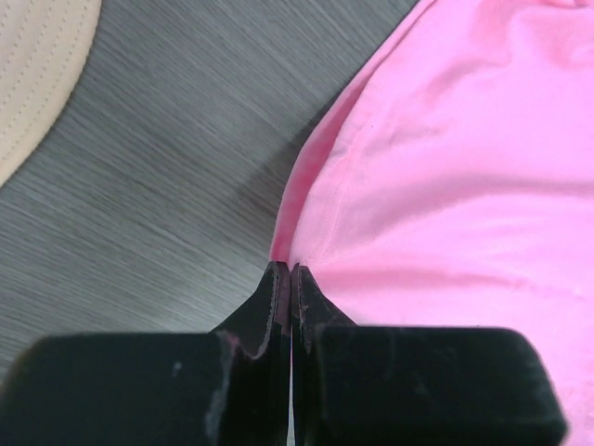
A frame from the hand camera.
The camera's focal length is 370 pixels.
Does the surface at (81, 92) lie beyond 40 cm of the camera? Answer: No
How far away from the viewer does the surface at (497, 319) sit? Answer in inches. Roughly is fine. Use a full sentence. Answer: The camera sees the surface at (497, 319) at a depth of 12 in.
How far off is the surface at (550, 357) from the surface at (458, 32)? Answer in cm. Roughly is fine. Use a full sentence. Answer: A straight line from the surface at (458, 32) to the surface at (550, 357) would be 31 cm long.
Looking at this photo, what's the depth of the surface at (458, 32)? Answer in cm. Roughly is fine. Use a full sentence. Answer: The surface at (458, 32) is at a depth of 22 cm.
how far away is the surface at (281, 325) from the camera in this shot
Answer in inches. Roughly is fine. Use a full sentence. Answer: In camera coordinates, the surface at (281, 325) has a depth of 3 in.
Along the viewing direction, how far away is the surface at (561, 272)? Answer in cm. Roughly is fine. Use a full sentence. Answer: In this image, the depth of the surface at (561, 272) is roughly 31 cm.
